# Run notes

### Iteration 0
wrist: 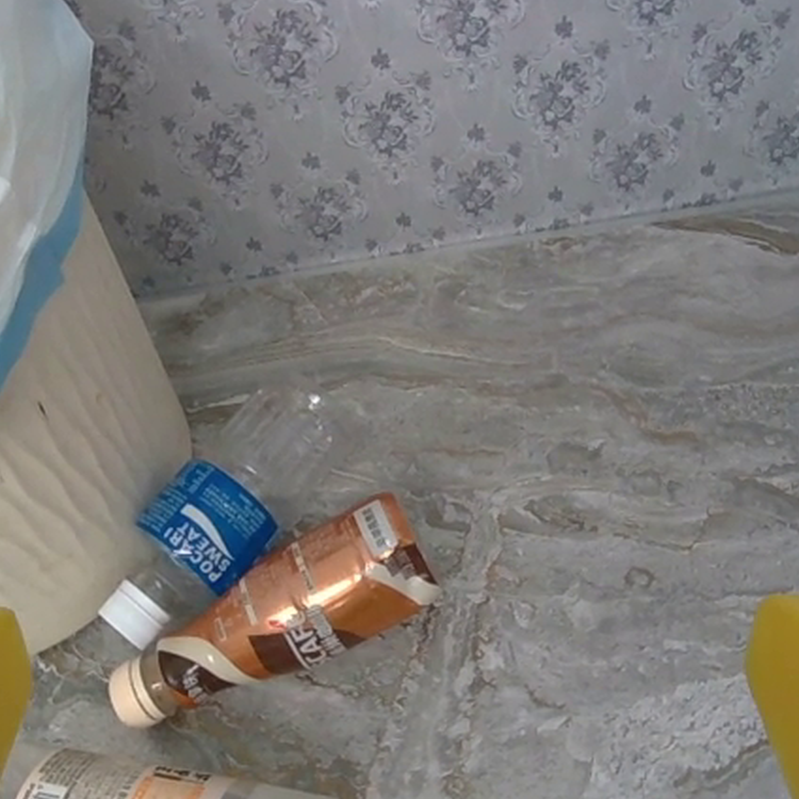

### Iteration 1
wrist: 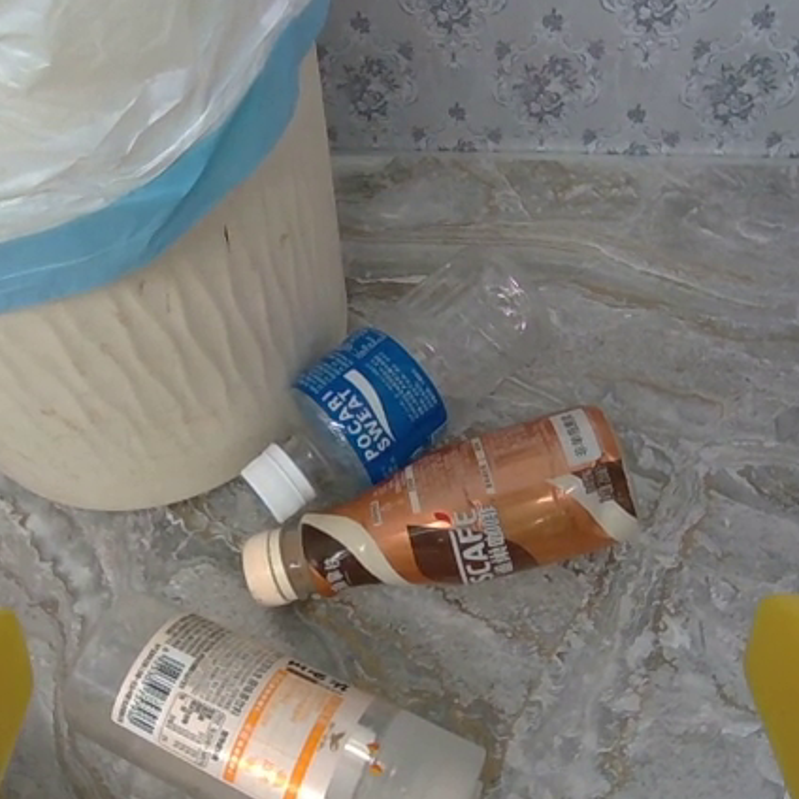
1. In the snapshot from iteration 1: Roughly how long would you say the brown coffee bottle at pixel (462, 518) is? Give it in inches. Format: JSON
{"result_in": 6.4}
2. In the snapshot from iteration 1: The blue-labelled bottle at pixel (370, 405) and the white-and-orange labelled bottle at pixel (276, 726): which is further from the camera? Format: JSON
{"result": "blue-labelled bottle"}
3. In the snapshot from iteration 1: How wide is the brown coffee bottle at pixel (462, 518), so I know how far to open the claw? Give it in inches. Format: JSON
{"result_in": 2.1}
